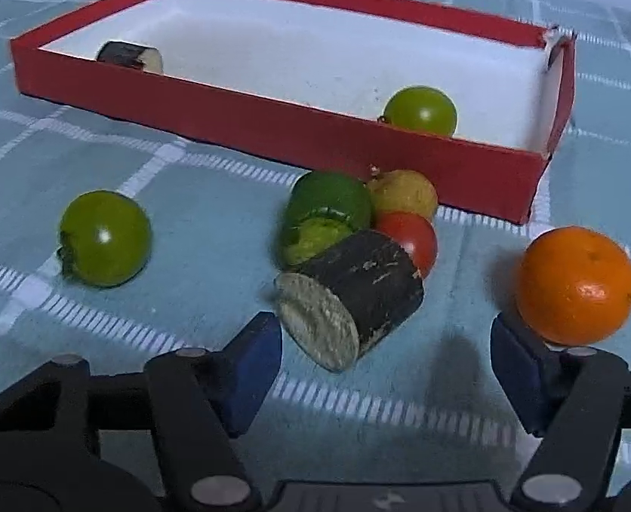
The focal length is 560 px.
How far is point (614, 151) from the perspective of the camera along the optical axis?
11.09 inches

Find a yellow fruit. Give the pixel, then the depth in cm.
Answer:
[405, 194], 20.6 cm

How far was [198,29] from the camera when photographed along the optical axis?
38.7 centimetres

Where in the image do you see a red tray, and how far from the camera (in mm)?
(273, 125), 243 mm

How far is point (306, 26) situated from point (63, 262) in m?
0.278

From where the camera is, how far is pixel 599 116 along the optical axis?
1.029 ft

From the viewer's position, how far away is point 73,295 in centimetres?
19.1

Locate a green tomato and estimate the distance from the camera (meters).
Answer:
(420, 111), 0.244 meters

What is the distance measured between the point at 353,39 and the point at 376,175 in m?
0.195

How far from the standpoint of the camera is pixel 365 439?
0.154 meters

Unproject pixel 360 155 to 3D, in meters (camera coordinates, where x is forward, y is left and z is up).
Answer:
(0.234, -0.019, 0.042)

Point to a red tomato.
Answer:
(409, 238)

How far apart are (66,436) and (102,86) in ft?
0.800

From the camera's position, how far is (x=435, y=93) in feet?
0.822

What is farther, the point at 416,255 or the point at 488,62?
the point at 488,62

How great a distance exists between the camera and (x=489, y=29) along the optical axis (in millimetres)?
350

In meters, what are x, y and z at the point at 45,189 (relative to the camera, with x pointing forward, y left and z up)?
(0.238, 0.124, 0.027)

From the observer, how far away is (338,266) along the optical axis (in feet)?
0.534

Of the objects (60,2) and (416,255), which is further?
(60,2)

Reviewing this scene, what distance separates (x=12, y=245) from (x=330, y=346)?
13.9 centimetres

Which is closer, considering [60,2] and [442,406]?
[442,406]
